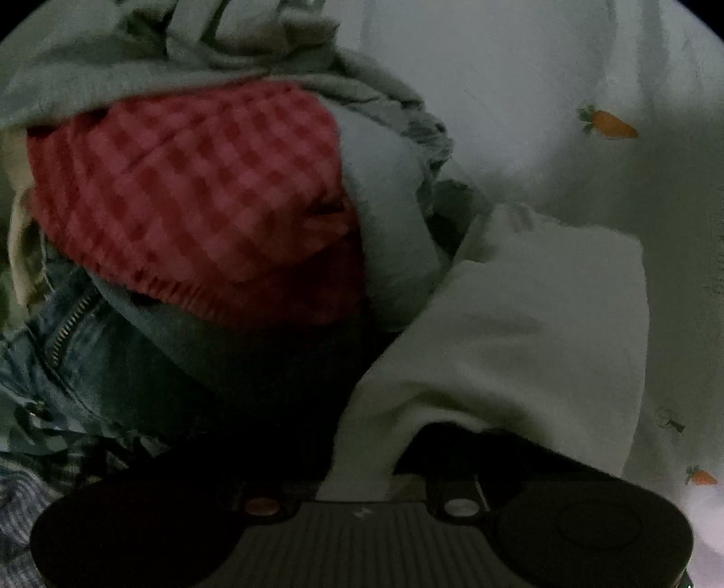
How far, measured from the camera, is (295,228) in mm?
123

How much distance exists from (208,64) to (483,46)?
0.30m

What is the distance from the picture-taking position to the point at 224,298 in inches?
4.67

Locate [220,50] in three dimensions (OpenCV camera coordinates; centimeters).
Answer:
(-6.0, -11.8, 10.0)

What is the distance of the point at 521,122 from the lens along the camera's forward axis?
266 millimetres

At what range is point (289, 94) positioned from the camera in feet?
0.40

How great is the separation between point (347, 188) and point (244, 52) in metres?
0.08

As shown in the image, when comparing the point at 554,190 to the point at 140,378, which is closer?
the point at 140,378

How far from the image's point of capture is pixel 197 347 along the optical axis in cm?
12.5

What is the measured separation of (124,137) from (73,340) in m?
0.08

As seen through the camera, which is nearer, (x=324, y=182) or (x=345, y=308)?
(x=324, y=182)

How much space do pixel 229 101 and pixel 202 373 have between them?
113 millimetres

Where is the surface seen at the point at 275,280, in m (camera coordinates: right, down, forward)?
(-0.033, -0.017, 0.131)

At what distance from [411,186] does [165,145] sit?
11.9cm

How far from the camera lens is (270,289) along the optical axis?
13.0 centimetres

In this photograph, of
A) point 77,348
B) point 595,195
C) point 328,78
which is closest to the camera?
point 77,348

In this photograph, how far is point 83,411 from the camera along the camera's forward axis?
0.348 ft

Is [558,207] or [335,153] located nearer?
[335,153]

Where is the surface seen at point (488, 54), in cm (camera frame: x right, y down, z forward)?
(13.5, -27.8, 24.5)

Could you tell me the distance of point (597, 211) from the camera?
259mm

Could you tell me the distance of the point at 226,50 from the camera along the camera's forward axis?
0.10m

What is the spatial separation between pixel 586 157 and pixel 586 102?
0.06 metres

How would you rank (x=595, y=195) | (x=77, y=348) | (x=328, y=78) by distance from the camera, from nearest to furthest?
(x=77, y=348)
(x=328, y=78)
(x=595, y=195)
